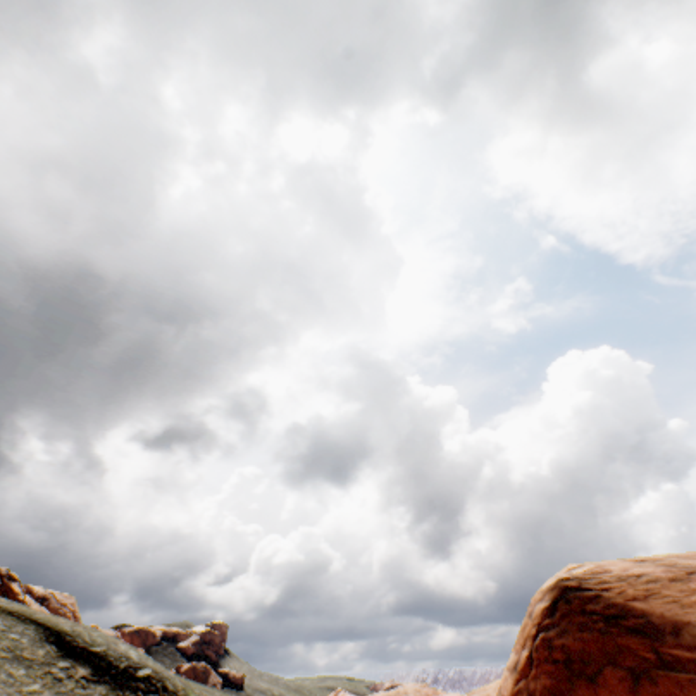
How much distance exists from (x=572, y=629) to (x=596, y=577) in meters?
1.60

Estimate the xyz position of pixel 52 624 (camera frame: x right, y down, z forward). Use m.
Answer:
(-25.29, 24.33, 52.10)

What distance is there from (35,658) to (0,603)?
9900mm

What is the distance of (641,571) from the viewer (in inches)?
516

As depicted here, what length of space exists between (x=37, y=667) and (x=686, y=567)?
4836 cm

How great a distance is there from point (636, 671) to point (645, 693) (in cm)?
41

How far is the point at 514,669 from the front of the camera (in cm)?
1290

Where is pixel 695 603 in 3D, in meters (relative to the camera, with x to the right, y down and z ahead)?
(7.70, 5.64, 11.46)

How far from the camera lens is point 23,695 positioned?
40899mm

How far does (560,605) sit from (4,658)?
4665cm

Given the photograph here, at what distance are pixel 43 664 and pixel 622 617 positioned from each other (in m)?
48.3

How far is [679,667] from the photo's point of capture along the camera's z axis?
1020 centimetres

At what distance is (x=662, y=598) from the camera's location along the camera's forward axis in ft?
38.6

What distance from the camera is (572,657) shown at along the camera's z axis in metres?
11.5

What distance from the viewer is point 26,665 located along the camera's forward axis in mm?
44581

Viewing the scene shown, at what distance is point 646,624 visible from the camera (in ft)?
36.6

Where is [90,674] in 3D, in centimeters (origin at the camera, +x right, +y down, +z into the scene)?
(-1979, 2587, 4668)

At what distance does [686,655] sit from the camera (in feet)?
33.9
